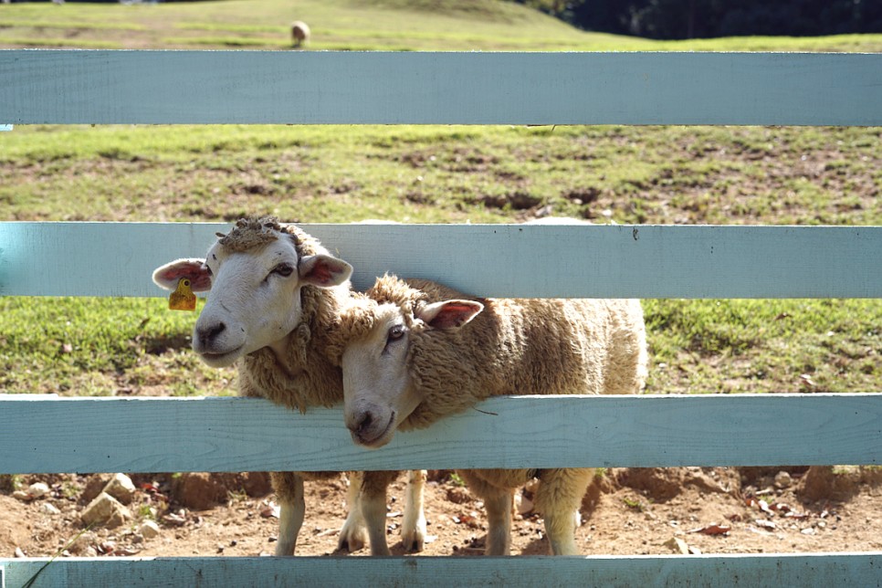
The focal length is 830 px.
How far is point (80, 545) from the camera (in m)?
4.34
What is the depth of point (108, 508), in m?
4.50
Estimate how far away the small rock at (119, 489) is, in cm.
471.5
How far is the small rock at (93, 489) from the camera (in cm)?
475.4
